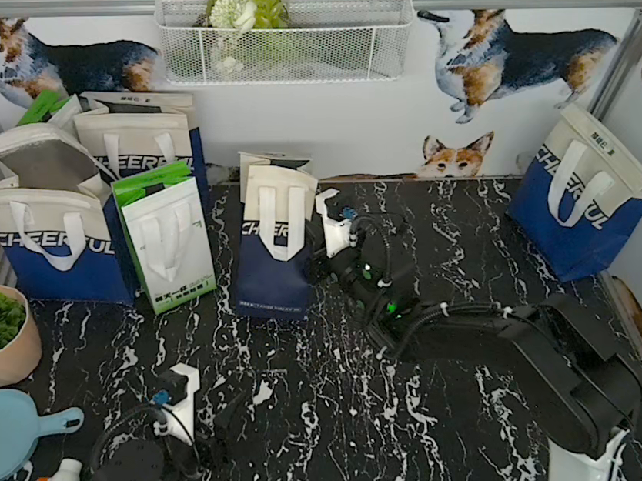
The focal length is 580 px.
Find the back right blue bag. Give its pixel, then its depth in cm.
(584, 196), 97.9 cm
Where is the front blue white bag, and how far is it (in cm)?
(128, 135), 99.1 cm
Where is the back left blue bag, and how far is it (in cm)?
(60, 225), 88.2 cm
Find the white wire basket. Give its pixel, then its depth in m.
(334, 32), 0.860 m
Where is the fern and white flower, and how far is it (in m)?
(255, 1), 0.835 m
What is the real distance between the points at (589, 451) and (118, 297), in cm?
75.8
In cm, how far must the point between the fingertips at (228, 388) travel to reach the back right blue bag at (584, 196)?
68.0
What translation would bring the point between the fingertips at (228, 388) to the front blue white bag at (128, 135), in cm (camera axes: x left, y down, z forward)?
18.7, -38.2, 19.7
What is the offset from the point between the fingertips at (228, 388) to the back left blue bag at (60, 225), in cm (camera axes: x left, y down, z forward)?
26.4, -22.7, 8.8
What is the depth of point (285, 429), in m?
0.899
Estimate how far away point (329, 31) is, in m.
0.860
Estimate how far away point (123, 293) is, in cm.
101.6
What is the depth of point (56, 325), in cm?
102.3
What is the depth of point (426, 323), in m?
0.698
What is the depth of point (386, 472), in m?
0.860
